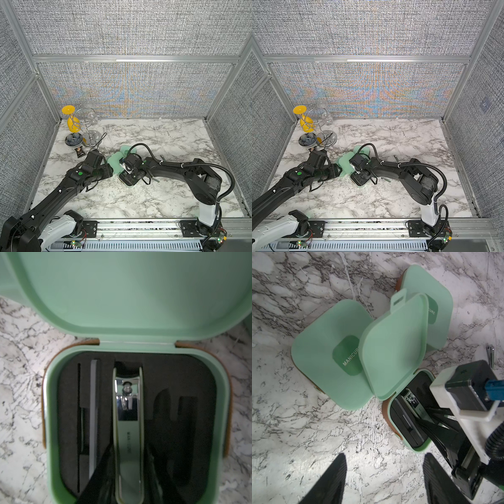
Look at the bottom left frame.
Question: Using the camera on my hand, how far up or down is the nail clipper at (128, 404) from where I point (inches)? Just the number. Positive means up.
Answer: 1.4

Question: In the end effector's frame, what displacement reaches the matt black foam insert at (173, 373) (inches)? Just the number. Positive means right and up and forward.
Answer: [1.0, 1.9, 0.7]

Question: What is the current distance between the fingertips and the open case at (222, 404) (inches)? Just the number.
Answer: 2.6

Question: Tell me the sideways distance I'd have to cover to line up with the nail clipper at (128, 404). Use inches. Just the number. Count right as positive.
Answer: -0.1

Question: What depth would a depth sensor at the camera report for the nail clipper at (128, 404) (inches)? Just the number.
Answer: 3.3

